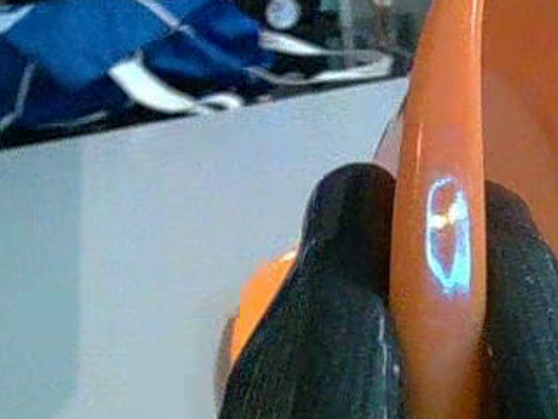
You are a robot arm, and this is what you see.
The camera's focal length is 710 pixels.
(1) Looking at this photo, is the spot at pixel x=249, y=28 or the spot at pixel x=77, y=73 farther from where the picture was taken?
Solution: The spot at pixel x=249, y=28
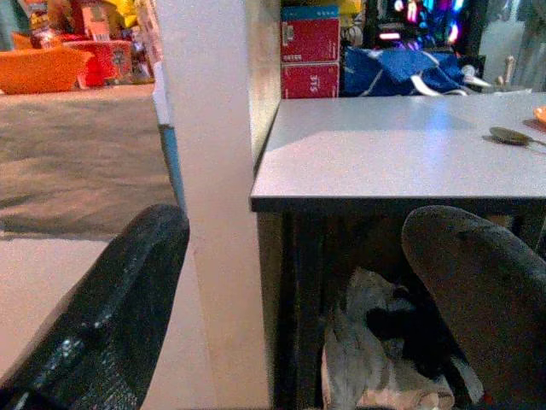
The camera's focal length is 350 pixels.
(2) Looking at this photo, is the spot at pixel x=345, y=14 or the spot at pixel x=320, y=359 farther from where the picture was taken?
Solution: The spot at pixel x=345, y=14
